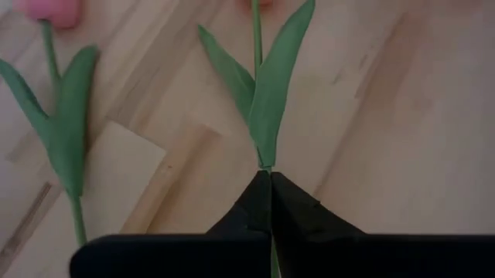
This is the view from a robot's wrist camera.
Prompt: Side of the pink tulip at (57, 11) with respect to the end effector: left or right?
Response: Left

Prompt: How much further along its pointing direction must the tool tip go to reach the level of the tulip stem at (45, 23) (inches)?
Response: 3.0 inches

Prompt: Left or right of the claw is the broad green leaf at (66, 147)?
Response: Left

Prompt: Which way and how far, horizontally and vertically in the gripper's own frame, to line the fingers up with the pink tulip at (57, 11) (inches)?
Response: Left 4.8 inches; up 3.1 inches

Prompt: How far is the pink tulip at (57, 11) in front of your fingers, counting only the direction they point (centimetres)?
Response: 6.6 centimetres

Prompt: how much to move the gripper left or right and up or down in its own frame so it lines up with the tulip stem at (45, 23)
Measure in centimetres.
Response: Left 14.0 centimetres; up 7.2 centimetres

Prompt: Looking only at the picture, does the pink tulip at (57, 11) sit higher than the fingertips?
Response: Yes

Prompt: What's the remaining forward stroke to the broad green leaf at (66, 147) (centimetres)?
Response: 3.9 centimetres

